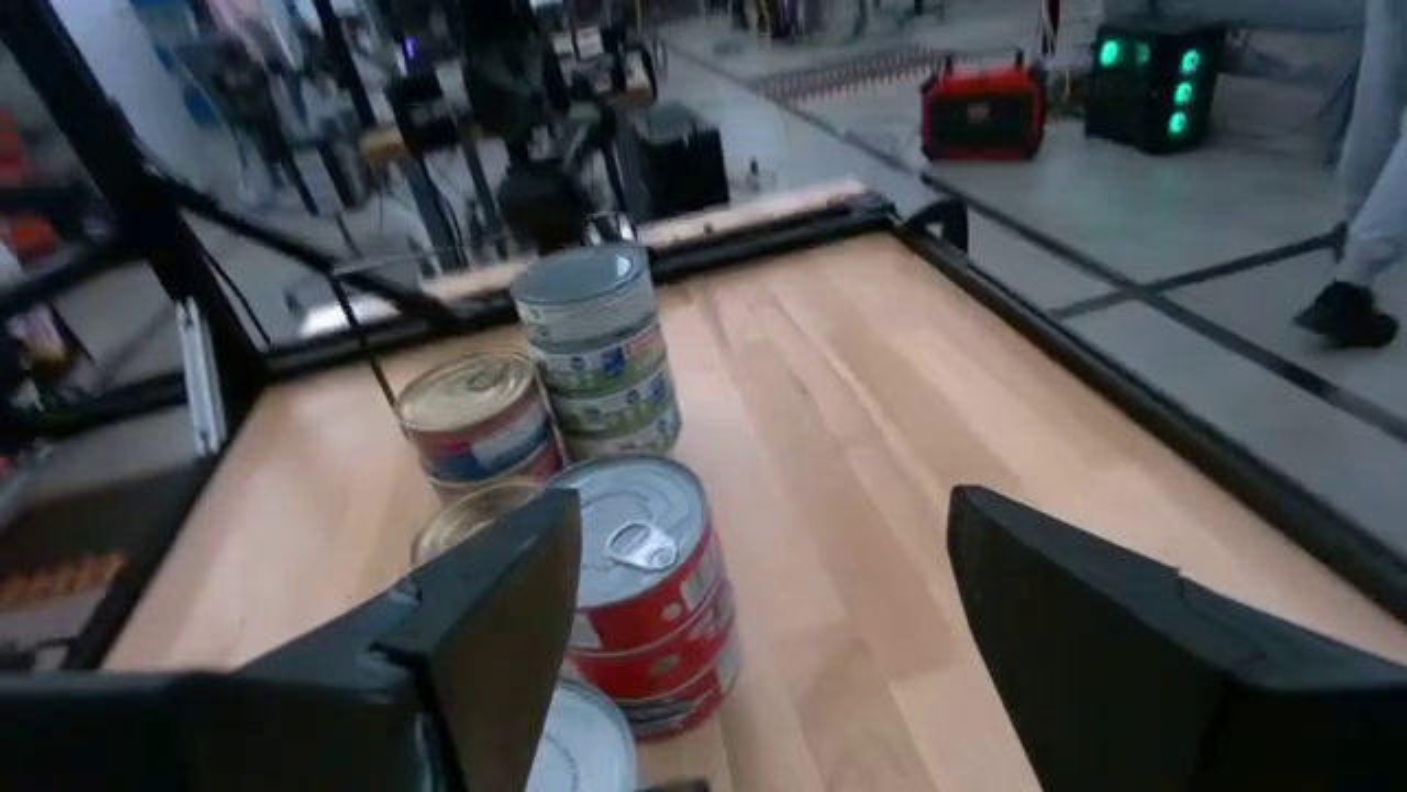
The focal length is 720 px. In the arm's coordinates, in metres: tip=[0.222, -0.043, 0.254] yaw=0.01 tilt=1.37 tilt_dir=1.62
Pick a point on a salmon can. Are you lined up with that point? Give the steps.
Salmon can: pixel (651, 557)
Spot straight below the gripper: below the image
Offset right in the image ≈ -0.055 m
Offset up in the image ≈ 0.132 m
Image right, in the arm's axes = (cos(yaw), sin(yaw)) = (cos(0.01), sin(0.01)) = (1.000, 0.010)
Image up, in the arm's axes = (-sin(yaw), cos(yaw)) = (-0.010, 1.000)
Move = offset right × image right + offset up × image up = -0.055 × (1.000, 0.010) + 0.132 × (-0.010, 1.000) = (-0.056, 0.131) m
Goal = tip + move = (0.222, -0.043) + (-0.056, 0.131) = (0.166, 0.088) m
Length of the move = √((-0.056)² + 0.131²) = 0.142 m
Lined up (within 0.02 m)? 0.142 ≥ 0.02, so no
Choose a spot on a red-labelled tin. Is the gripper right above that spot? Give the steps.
Red-labelled tin: pixel (647, 672)
Spot straight below the gripper: below the image
Offset right in the image ≈ -0.064 m
Offset up in the image ≈ 0.111 m
Image right, in the arm's axes = (cos(yaw), sin(yaw)) = (cos(0.01), sin(0.01)) = (1.000, 0.010)
Image up, in the arm's axes = (-sin(yaw), cos(yaw)) = (-0.010, 1.000)
Move = offset right × image right + offset up × image up = -0.064 × (1.000, 0.010) + 0.111 × (-0.010, 1.000) = (-0.065, 0.110) m
Goal = tip + move = (0.222, -0.043) + (-0.065, 0.110) = (0.157, 0.067) m
Length of the move = √((-0.065)² + 0.110²) = 0.128 m
Lined up (within 0.02 m)? 0.128 ≥ 0.02, so no
